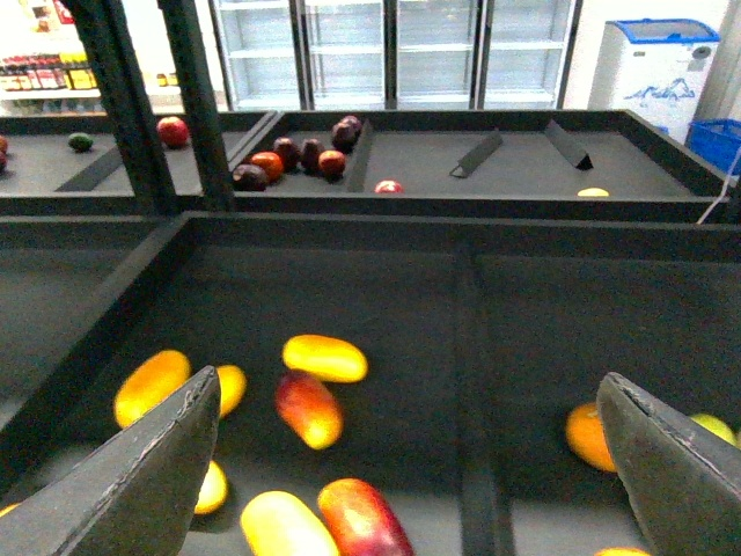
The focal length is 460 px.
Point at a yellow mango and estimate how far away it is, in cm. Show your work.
Location: (324, 357)
Endpoints: (282, 352), (368, 365)
Size in the image = √((368 − 282)² + (365 − 352)²) = 87 px
Actual size ≈ 12.4 cm
Distance = focal length × actual size / size in the image = 460 × 12.4 / 87 = 65.6 cm
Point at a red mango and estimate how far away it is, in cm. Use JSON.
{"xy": [308, 407], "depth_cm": 54.0}
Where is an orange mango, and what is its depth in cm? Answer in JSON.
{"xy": [151, 386], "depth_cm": 58.3}
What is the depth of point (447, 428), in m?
0.569
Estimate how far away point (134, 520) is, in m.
0.070
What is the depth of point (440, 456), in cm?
53.4
